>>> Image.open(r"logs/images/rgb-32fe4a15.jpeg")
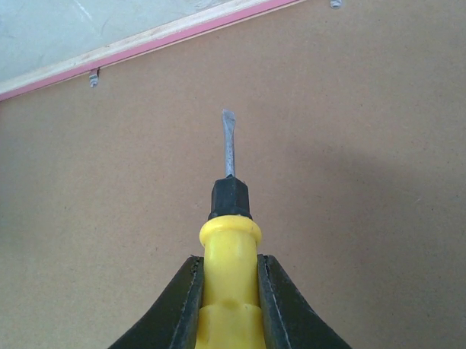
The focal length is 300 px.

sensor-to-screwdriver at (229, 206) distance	9 cm
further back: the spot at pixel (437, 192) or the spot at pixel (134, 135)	The spot at pixel (134, 135)
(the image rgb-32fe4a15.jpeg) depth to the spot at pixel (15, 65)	31 cm
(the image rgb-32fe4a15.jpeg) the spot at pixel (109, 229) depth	19 cm
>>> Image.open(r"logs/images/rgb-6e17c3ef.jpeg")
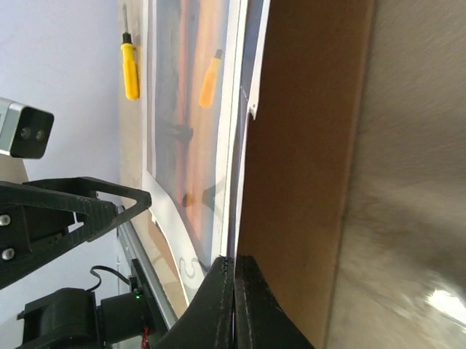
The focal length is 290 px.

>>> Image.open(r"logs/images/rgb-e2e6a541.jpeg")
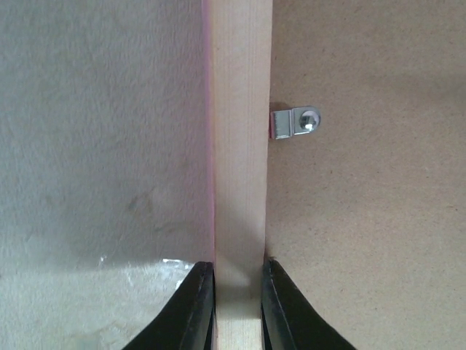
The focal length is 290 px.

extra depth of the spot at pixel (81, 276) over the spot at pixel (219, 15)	3 cm
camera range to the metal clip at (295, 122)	8 cm
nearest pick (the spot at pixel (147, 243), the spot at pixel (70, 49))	The spot at pixel (70, 49)
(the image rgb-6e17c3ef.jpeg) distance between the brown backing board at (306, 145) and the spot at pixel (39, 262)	18 cm
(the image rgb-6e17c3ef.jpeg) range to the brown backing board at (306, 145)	12 cm
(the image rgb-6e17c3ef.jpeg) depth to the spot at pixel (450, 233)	8 cm
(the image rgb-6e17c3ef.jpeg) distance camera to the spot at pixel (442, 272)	8 cm
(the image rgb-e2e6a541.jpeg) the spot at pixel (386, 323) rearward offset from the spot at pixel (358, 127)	3 cm
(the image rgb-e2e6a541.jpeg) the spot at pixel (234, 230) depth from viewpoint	8 cm
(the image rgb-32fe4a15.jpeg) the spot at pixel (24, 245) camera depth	21 cm
